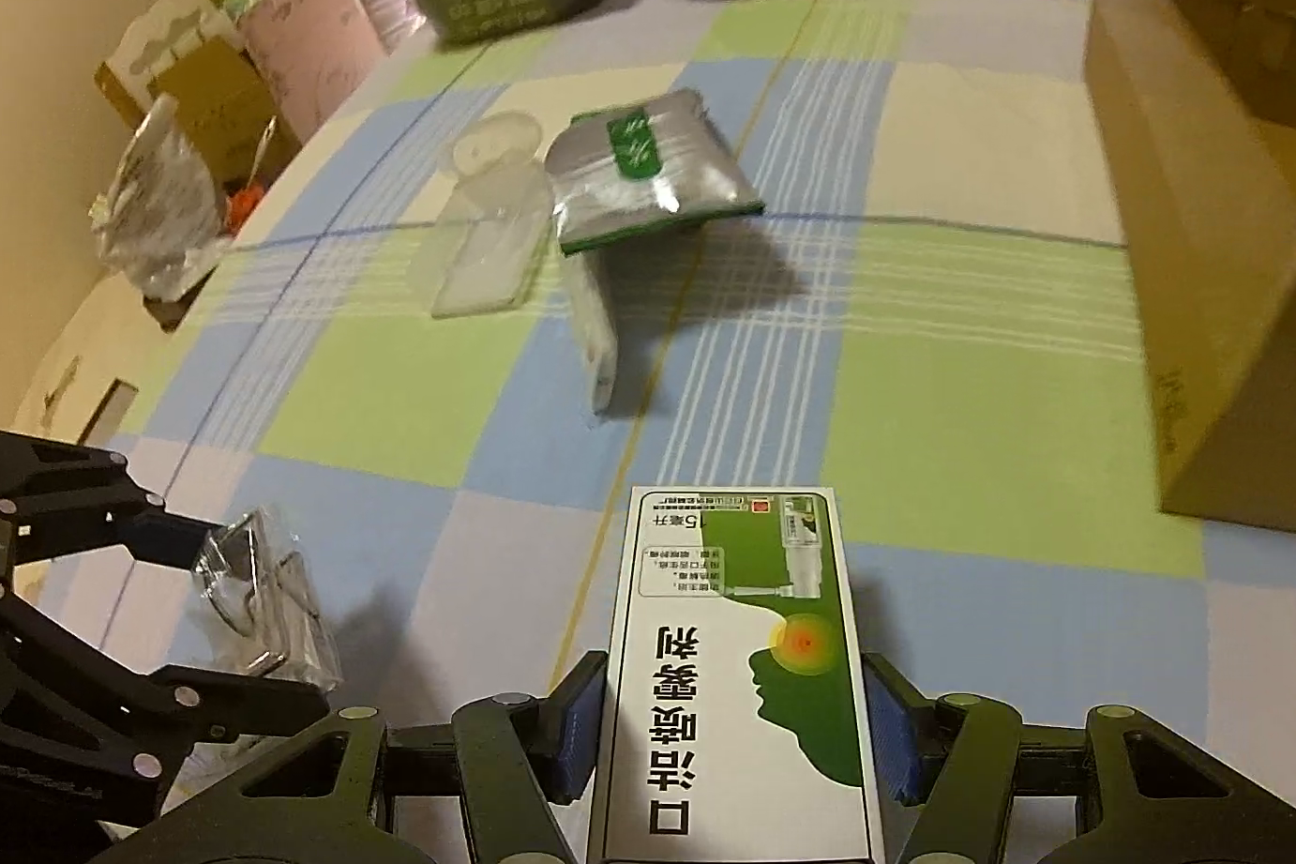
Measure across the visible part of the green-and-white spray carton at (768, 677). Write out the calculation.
True size ~ 4.9 cm
Edge pixels: (609, 672), (862, 680)
Apparent size = sqrt((862 - 609)**2 + (680 - 672)**2) = 253 px
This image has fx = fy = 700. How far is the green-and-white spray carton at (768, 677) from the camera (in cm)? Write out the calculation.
Depth = focal length * true size / apparent size = 700 * 4.9 / 253 = 13.6 cm
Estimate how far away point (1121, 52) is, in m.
0.264
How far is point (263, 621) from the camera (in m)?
0.178
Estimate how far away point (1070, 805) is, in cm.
17.6
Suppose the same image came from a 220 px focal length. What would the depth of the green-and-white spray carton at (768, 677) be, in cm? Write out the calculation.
Depth = focal length * true size / apparent size = 220 * 4.9 / 253 = 4.3 cm
